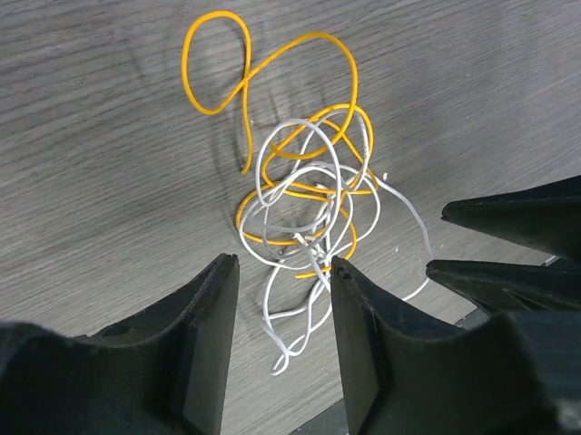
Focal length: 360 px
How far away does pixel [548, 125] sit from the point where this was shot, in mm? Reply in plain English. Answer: The distance from the camera to pixel [548, 125] is 280 millimeters.
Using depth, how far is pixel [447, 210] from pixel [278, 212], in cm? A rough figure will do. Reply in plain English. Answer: The vector from pixel [447, 210] to pixel [278, 212] has a length of 10 centimeters.
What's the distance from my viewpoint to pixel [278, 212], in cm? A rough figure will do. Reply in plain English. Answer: Pixel [278, 212] is at a depth of 20 centimeters.
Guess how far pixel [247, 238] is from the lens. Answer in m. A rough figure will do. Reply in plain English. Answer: Pixel [247, 238] appears at a camera distance of 0.19 meters.
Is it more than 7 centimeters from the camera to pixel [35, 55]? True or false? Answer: true
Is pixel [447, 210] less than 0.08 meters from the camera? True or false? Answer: false
